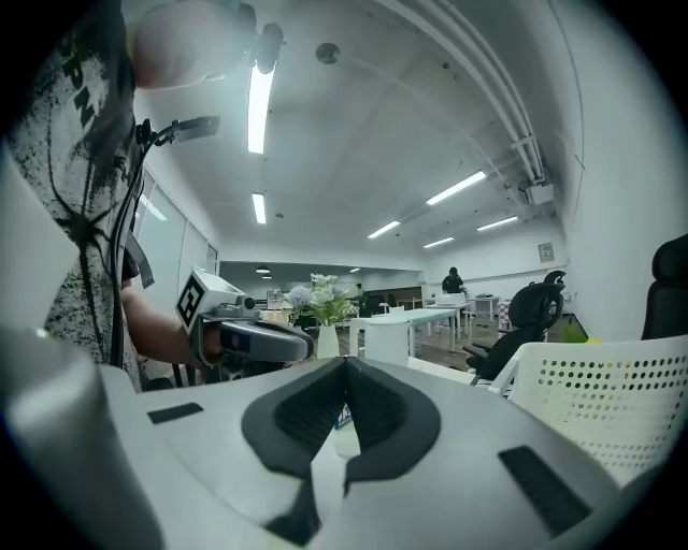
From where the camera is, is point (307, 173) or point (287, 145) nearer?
point (287, 145)

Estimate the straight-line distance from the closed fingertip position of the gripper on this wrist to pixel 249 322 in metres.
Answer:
0.160

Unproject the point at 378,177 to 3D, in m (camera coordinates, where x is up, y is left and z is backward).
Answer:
(2.295, -0.776, -3.427)

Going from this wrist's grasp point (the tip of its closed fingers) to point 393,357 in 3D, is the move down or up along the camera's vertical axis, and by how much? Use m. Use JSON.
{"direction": "down", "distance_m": 0.189}

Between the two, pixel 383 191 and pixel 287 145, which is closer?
pixel 287 145

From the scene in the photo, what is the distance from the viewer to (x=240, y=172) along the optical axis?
281.1 cm

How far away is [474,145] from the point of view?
82.07 inches

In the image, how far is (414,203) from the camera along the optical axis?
442.8 centimetres

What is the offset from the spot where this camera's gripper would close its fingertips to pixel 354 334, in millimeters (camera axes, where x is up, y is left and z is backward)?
(-154, -37, -446)

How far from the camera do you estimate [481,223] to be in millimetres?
4551

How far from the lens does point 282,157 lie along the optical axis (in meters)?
2.666

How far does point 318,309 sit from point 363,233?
19.884ft

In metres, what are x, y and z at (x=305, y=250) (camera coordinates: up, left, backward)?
(0.847, 1.353, -5.390)

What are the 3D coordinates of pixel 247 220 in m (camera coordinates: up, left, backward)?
(1.771, 3.145, -4.622)

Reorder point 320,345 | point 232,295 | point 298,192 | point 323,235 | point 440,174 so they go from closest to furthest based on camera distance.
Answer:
point 232,295
point 320,345
point 440,174
point 298,192
point 323,235

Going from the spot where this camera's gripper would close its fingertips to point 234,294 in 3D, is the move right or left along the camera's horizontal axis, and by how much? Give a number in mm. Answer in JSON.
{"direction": "left", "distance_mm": 160}

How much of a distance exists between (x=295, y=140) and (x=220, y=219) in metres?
3.454

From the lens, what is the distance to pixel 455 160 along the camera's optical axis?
2.593 m

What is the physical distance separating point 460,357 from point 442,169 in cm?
385.1

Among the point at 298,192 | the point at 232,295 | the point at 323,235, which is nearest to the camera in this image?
the point at 232,295

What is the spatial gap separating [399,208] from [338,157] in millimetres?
2717

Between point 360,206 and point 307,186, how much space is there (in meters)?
1.733

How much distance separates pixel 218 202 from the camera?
3557 millimetres

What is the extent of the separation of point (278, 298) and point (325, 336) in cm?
398.0

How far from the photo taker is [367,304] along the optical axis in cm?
474.9

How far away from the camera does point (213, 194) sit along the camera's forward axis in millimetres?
3272
